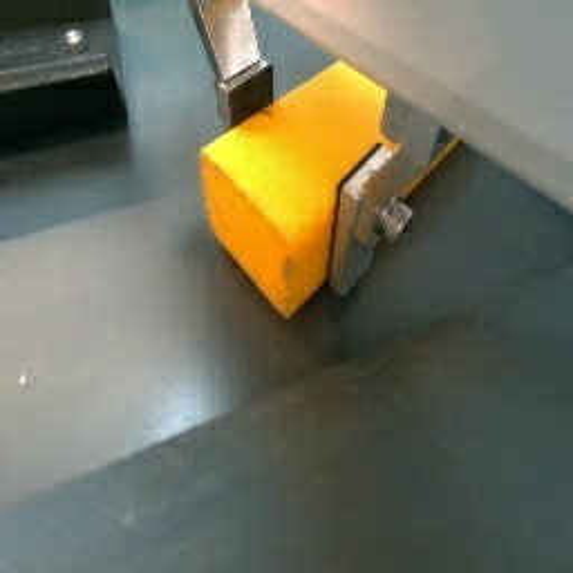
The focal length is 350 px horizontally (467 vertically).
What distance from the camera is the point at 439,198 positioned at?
0.172 meters

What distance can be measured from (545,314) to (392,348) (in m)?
0.049

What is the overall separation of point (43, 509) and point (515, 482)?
112mm

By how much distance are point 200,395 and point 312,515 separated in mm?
65

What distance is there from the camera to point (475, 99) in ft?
0.209

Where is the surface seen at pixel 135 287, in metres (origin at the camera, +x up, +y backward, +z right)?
(0.000, -0.142, -0.059)

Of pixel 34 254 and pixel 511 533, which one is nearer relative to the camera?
pixel 511 533

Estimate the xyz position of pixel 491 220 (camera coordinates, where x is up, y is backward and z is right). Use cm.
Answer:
(2.4, -16.6, 10.1)

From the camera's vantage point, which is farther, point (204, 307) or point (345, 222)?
point (204, 307)

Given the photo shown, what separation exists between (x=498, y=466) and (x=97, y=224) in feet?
0.524

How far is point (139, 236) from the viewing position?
154 millimetres

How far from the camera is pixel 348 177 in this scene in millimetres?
115

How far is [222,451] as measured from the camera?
9.5 centimetres

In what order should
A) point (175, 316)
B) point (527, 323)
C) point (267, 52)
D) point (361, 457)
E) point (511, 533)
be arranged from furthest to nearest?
point (267, 52), point (175, 316), point (527, 323), point (361, 457), point (511, 533)

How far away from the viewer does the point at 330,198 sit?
4.73 inches

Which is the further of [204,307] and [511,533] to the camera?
[204,307]

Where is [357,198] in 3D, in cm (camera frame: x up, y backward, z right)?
(2.1, -10.8, 2.4)

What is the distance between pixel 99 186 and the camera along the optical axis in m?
0.166

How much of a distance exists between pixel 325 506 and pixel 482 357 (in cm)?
6.1

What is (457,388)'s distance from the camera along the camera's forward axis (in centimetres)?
9.1

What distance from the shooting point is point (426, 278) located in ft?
0.491

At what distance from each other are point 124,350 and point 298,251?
71 millimetres

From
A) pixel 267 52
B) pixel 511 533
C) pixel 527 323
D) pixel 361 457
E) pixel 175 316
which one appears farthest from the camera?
pixel 267 52
